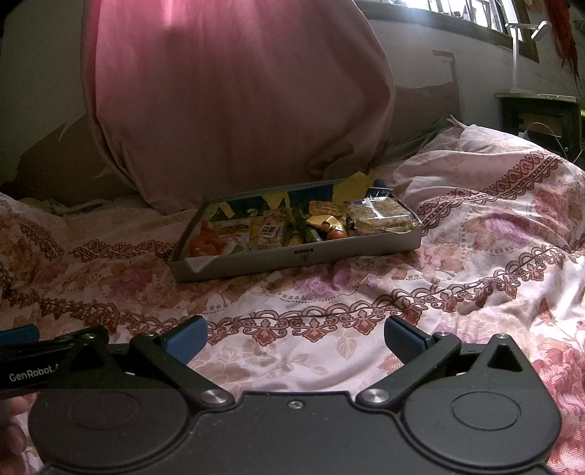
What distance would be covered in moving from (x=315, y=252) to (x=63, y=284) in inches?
17.65

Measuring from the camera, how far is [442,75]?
2.209 ft

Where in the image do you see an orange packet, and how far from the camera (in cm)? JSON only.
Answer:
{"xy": [205, 246], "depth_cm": 36.8}

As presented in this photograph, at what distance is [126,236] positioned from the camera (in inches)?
19.06

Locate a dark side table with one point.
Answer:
(540,113)

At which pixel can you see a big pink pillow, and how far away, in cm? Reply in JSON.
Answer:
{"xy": [234, 98], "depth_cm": 60.1}

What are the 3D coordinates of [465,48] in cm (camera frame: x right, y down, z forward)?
(60.6, -72.6, 62.2)

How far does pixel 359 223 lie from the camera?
1.092 feet

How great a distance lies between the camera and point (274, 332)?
26.2 cm

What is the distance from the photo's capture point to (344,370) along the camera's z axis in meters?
0.210

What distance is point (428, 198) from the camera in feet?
1.391

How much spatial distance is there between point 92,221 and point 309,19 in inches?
29.27

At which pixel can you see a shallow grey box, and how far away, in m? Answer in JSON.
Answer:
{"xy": [365, 249], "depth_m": 0.347}

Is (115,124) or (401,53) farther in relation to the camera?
(401,53)

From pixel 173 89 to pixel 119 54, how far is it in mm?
222

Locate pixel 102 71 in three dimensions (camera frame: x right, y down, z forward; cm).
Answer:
(-53.1, -49.8, 48.1)

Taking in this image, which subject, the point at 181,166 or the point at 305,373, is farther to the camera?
the point at 181,166

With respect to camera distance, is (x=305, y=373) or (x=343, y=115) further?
(x=343, y=115)

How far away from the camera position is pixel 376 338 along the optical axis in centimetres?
23.5

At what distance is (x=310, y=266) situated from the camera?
35.2 centimetres

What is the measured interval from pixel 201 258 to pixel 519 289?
1.314 ft
